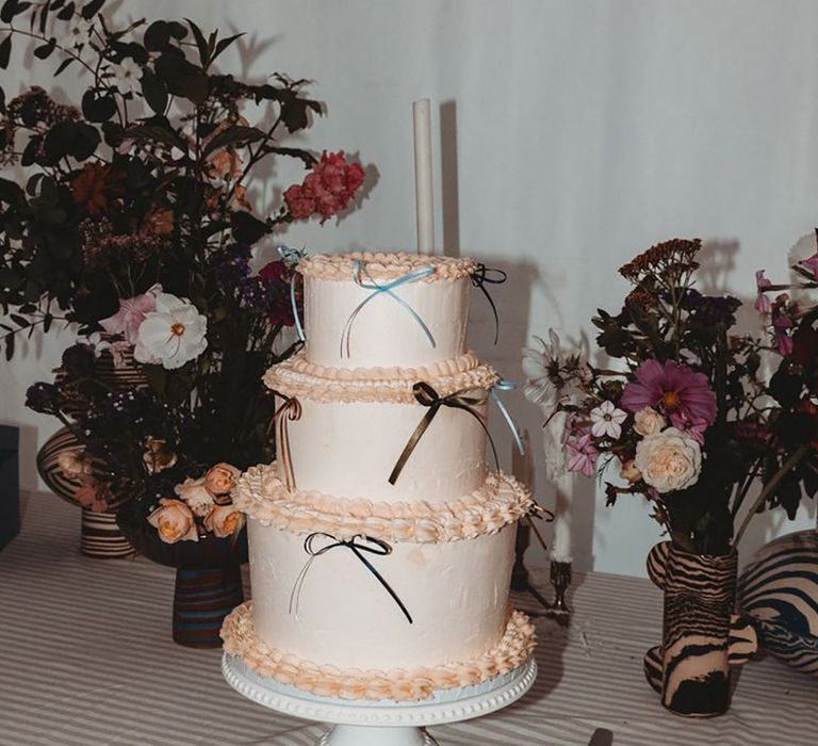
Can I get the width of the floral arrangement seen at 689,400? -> about 1.0 feet
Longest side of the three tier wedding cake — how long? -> about 1.3 feet
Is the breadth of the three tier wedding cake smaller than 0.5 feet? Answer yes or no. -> no
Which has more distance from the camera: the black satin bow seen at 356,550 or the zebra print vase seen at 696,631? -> the zebra print vase
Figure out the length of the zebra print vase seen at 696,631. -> about 0.5 feet
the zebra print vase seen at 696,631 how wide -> about 0.3 feet
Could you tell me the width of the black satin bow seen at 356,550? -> about 0.3 feet
